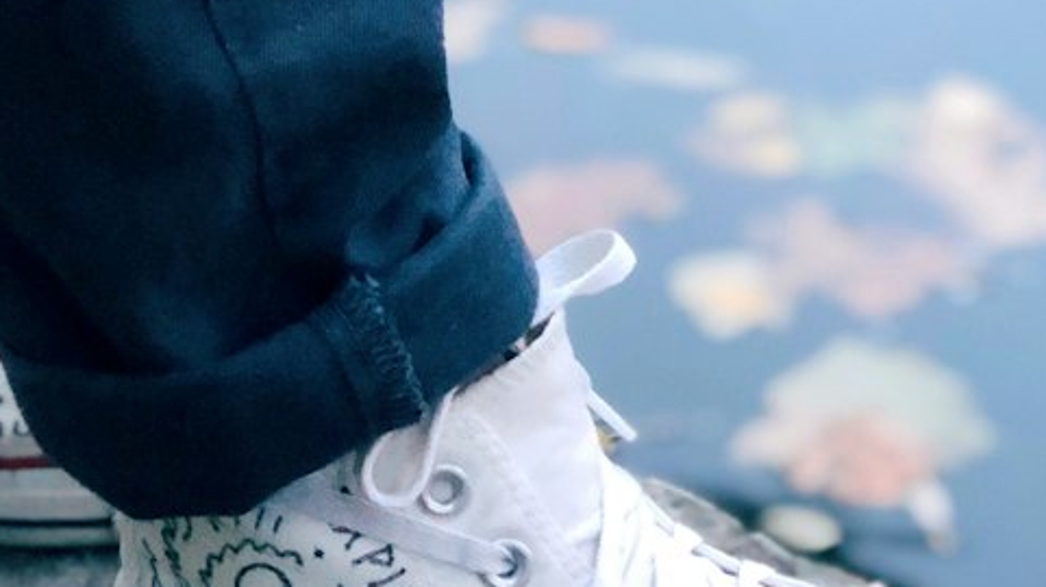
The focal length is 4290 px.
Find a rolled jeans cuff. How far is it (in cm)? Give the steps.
Position in the image: (299, 377)
Edges: (66, 470), (536, 272)
Size in pixels = √((536 − 66)² + (470 − 272)²) = 510 px
Actual size ≈ 10.2 cm
Distance from the camera = focal length × actual size ÷ size in pixels = 4290 × 10.2 ÷ 510 = 85.8 cm
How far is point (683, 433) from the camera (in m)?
1.251
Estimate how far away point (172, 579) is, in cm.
91.3
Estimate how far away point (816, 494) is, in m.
1.226
